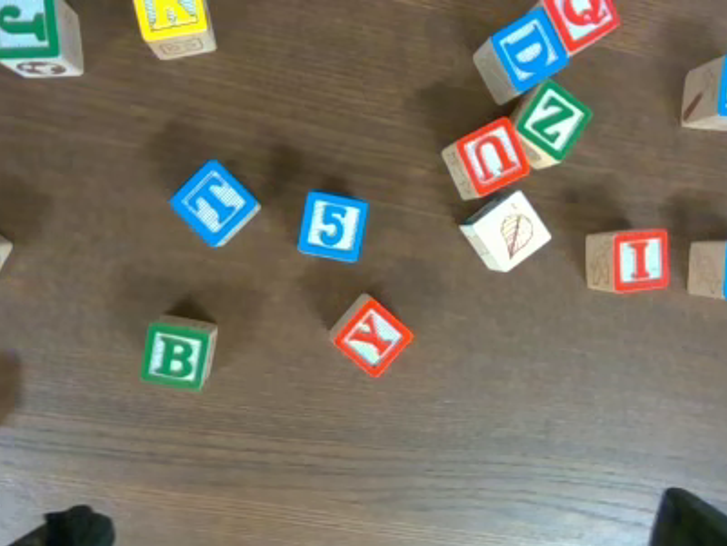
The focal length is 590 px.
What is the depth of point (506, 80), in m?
0.291
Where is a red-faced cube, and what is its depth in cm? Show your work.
Position in the image: (372, 336)
Endpoints: (346, 314), (395, 358)
Size in pixels = √((395 − 346)² + (358 − 314)²) = 66 px
Real size ≈ 3.3 cm
Depth = focal length × real size / size in pixels = 590 × 3.3 / 66 = 29.5 cm
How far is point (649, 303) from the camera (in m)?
0.341
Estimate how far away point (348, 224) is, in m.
0.289
